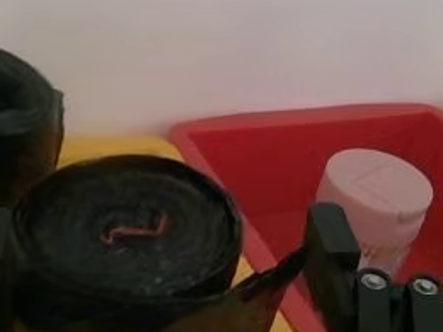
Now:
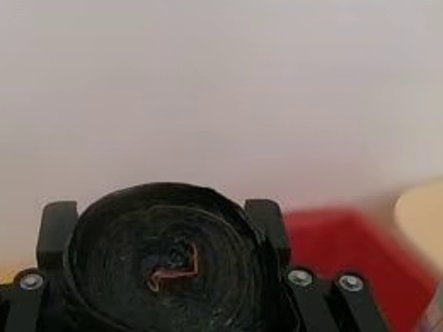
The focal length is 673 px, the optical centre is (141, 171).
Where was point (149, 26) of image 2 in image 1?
out of view
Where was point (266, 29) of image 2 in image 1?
out of view
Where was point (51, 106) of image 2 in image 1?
out of view
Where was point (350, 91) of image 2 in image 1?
out of view
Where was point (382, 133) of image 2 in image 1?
out of view
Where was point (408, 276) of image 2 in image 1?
out of view
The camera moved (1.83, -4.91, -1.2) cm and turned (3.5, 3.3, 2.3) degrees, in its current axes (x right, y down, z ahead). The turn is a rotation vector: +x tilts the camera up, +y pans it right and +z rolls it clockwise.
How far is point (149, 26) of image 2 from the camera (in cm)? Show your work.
Same point in image 1: out of view, so can't triangulate
Depth by eye ≈ 31.4 cm
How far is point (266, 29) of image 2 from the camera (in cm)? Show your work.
Same point in image 1: out of view, so can't triangulate
Depth by eye ≈ 34.7 cm
